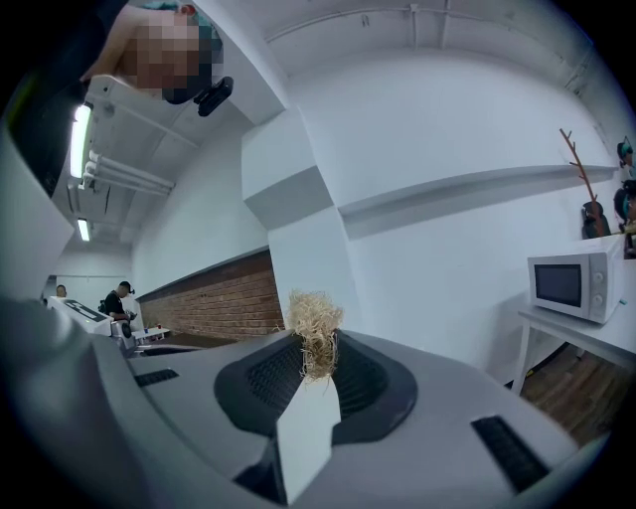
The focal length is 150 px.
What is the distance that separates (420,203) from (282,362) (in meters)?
0.929

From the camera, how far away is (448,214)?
2.159 ft

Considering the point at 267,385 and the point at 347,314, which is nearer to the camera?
the point at 267,385

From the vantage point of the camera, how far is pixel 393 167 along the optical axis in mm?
657

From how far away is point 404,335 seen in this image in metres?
0.679

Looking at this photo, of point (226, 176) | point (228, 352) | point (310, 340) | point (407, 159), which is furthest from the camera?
point (226, 176)

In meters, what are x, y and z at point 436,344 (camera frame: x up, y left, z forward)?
(-0.486, -0.633, 0.615)

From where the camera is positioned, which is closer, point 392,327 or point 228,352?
point 228,352

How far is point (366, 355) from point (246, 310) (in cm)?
122.2

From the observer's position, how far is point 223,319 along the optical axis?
45.10 inches

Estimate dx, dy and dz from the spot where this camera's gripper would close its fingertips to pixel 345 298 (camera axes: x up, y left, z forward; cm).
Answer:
(-14.7, -12.4, 55.1)

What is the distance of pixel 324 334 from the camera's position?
9.7 centimetres

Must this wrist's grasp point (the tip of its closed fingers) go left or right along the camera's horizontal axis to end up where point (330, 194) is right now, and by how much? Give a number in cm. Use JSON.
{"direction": "right", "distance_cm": 6.0}

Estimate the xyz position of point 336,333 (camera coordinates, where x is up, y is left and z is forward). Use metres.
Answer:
(-0.054, -0.012, 0.096)

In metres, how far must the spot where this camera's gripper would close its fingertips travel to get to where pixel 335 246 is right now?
0.602

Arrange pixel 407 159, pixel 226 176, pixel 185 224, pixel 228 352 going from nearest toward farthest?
pixel 228 352 < pixel 407 159 < pixel 226 176 < pixel 185 224

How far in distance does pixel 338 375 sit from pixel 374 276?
731 millimetres

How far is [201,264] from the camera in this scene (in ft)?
3.571

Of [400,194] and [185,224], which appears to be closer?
[400,194]

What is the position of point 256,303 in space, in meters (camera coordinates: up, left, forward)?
(-0.367, 0.465, 1.039)

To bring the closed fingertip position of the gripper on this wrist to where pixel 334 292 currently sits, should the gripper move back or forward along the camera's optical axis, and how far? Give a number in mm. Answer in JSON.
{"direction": "forward", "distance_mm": 571}

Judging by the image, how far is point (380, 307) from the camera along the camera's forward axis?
2.422ft

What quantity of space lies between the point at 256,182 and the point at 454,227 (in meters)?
1.064

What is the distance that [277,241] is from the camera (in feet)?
2.624

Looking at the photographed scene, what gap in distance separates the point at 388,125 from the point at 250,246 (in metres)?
1.128

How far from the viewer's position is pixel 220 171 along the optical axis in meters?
1.136

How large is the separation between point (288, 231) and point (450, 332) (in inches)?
40.99
